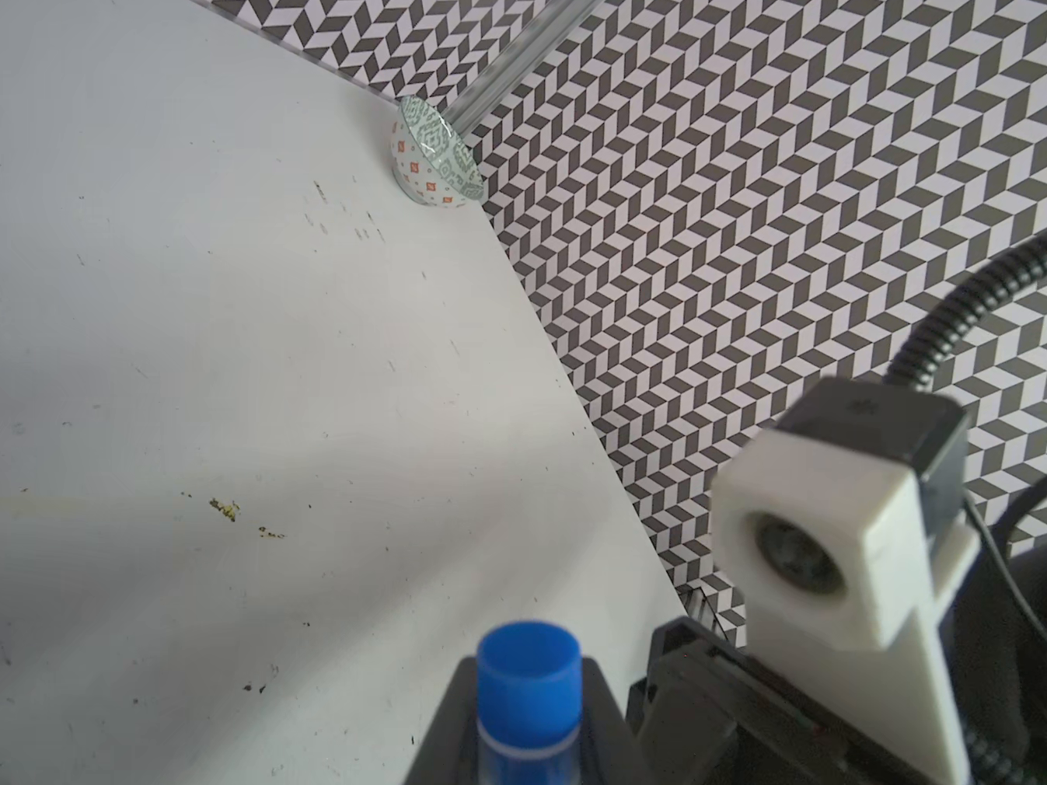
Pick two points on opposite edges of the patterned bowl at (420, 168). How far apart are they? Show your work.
True size: about 11.9 cm
Edge pixels: (407, 98), (449, 206)
Size in the image = sqrt((449 - 407)^2 + (206 - 98)^2) = 116 px
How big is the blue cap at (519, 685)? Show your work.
True size: about 1.5 cm
Edge pixels: (477, 685), (581, 685)
Size in the image = 581 - 477 = 104 px
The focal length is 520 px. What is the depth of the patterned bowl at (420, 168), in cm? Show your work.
Depth = focal length * true size / size in the image = 520 * 11.9 / 116 = 53.3 cm
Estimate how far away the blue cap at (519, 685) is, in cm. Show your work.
Depth = focal length * true size / size in the image = 520 * 1.5 / 104 = 7.5 cm
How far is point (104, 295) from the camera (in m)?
0.264
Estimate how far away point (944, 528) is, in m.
0.105
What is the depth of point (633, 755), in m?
0.068
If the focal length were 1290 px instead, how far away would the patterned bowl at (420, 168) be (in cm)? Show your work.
Depth = focal length * true size / size in the image = 1290 * 11.9 / 116 = 132.3 cm
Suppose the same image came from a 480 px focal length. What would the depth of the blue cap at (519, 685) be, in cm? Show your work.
Depth = focal length * true size / size in the image = 480 * 1.5 / 104 = 6.9 cm
